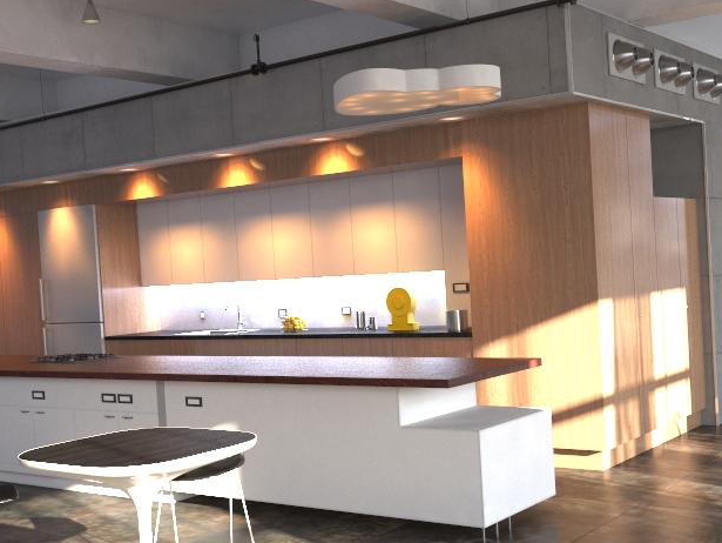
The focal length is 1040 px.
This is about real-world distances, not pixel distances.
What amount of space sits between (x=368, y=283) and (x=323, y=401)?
3431mm

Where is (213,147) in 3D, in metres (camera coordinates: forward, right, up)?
(9.18, -1.31, 1.09)

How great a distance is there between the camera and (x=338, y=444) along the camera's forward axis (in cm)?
641

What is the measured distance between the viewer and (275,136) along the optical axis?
8.75 meters

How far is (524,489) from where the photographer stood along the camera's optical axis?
6211mm

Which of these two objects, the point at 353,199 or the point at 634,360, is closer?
the point at 634,360

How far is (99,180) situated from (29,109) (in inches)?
63.6

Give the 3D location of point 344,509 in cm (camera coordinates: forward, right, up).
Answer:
(641, -10, -147)

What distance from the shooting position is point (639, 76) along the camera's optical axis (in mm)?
8097

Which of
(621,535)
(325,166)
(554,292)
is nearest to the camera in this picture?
(621,535)

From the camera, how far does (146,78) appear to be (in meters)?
9.61

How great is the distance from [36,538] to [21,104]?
6.46 metres

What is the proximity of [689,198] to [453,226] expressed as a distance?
7.33ft

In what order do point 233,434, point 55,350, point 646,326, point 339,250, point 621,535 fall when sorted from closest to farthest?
point 233,434
point 621,535
point 646,326
point 339,250
point 55,350

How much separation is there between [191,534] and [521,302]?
121 inches

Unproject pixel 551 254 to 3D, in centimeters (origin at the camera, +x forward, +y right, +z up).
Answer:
(782, 142, 13)

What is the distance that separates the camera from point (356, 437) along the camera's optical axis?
6.33m

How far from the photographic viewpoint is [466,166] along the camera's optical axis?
324 inches

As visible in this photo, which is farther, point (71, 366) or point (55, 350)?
point (55, 350)

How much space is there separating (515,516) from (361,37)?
4.83 m

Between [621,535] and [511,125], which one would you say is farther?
[511,125]

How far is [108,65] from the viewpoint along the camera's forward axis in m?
9.01

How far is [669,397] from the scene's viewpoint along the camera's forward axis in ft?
28.5
